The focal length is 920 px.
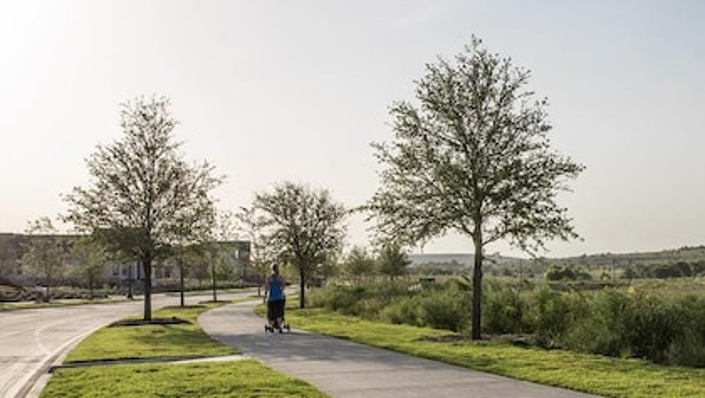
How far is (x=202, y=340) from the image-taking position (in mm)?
20676

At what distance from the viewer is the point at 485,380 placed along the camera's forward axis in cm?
1280

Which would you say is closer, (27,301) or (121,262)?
(121,262)

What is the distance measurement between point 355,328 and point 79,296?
4538 centimetres

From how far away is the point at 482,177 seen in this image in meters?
21.3

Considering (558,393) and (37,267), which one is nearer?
(558,393)

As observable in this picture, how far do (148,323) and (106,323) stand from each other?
307 cm

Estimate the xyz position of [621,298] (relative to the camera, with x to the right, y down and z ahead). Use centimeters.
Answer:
(505, 185, 1734)

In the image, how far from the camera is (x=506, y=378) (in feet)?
42.8

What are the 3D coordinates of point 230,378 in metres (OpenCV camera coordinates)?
(-1.68, 2.47, 12.77)

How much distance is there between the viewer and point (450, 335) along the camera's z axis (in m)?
21.3

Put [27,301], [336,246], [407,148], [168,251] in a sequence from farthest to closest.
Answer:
[27,301] → [336,246] → [168,251] → [407,148]

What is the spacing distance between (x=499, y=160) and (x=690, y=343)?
748cm

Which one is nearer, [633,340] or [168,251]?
[633,340]

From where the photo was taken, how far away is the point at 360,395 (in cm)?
1143

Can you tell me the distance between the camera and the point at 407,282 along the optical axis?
41046 mm

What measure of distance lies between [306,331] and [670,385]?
13292mm

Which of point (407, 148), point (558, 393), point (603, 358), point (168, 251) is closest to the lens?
point (558, 393)

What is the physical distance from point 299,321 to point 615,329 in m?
14.2

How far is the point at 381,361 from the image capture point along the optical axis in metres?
15.4

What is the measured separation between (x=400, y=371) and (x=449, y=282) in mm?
24236

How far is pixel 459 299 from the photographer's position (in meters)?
25.7

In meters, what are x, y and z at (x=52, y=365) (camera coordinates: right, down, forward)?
(-5.28, 2.92, 16.28)
